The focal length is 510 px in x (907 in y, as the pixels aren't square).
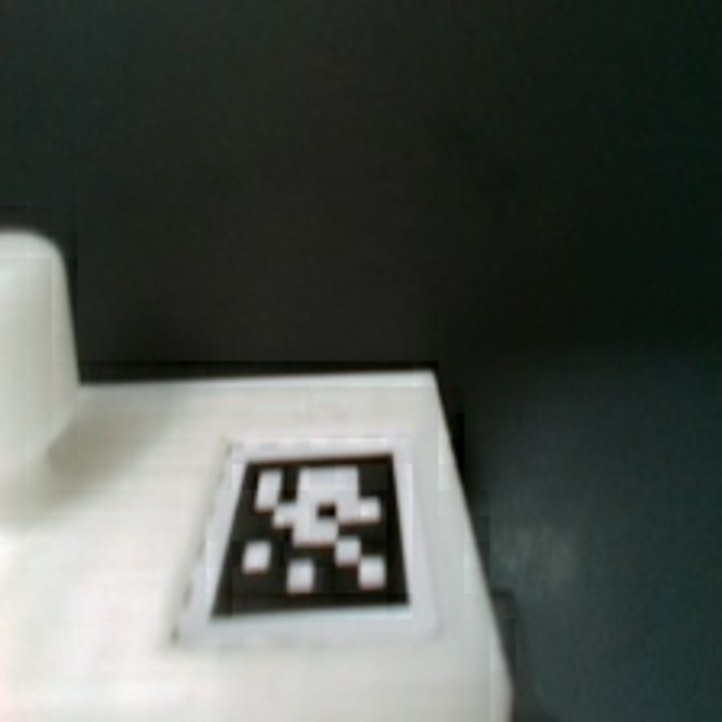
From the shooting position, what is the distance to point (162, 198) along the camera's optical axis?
0.263 ft

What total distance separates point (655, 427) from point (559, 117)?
0.116 feet

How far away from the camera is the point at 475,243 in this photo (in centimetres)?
8.2

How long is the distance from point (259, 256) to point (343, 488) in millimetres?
28

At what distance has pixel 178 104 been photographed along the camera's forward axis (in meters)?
0.08

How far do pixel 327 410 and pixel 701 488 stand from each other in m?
0.07

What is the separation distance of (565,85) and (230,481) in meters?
0.06

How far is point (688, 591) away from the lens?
94 mm

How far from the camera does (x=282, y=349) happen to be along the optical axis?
8.5 centimetres

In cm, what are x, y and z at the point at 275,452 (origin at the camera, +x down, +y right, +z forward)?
(0.8, -1.3, 7.2)

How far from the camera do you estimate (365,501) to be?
0.214 ft

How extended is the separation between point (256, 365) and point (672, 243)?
6.9 cm

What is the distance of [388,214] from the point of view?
0.266ft

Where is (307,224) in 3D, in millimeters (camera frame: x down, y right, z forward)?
(-12, -9, 81)

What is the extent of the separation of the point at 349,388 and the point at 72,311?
46mm

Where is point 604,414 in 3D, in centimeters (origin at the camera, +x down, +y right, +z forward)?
(0.6, 4.1, 8.7)

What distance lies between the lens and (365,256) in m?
0.08

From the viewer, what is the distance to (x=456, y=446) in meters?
0.09
